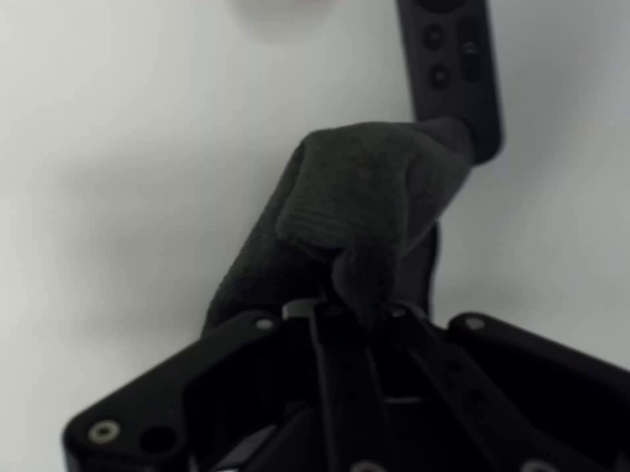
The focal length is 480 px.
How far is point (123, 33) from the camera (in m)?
0.222
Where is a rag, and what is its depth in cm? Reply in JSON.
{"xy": [354, 183], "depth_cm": 13.4}
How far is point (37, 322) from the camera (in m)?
0.235
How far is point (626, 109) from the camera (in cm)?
27.1
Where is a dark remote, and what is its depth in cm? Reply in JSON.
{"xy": [459, 71], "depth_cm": 24.5}
